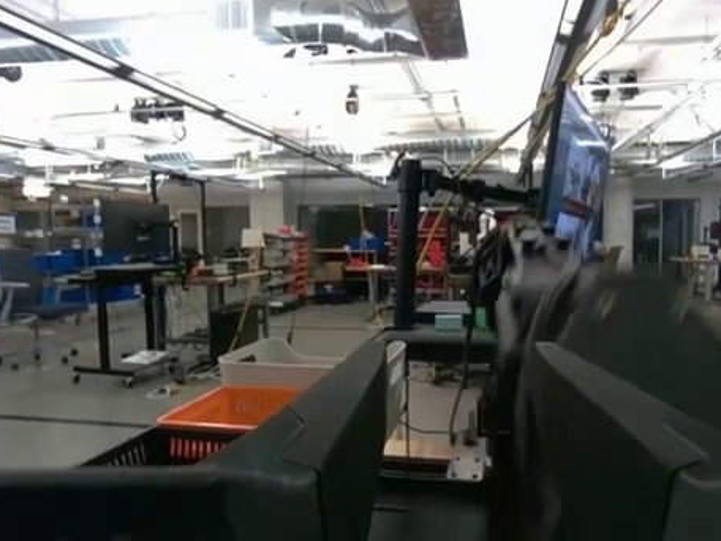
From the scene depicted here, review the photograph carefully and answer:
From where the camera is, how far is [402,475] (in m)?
0.737

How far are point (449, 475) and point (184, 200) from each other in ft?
17.057

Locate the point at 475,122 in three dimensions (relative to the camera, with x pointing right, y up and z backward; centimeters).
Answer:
(110.4, 141.7, -482.6)

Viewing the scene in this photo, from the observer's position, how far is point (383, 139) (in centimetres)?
497.5

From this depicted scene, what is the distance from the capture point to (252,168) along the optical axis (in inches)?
210.16

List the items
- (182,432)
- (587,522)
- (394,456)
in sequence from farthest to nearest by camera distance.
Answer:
(394,456) > (182,432) > (587,522)

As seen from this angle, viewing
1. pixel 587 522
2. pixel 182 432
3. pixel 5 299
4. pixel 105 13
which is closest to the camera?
pixel 587 522

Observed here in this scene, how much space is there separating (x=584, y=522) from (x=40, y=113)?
19.980 feet

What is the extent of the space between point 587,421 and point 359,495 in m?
0.036

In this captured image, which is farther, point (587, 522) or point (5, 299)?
point (5, 299)

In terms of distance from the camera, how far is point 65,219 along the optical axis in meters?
5.302

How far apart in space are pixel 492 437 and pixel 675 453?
707 millimetres

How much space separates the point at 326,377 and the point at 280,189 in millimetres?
5444

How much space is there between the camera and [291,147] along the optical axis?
16.671ft

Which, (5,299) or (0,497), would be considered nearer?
(0,497)

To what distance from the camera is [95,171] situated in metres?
5.412

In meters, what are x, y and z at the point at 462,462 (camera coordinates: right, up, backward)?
(0.154, -0.288, -0.754)

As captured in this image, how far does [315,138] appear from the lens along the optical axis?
5091mm

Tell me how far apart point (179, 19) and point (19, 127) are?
9.014ft

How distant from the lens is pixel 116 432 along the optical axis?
9.930 feet

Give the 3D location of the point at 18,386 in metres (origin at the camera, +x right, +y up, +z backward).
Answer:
(-2.445, -0.837, -3.924)

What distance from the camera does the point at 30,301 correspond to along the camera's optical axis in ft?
15.962

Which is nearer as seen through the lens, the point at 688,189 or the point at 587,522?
the point at 587,522
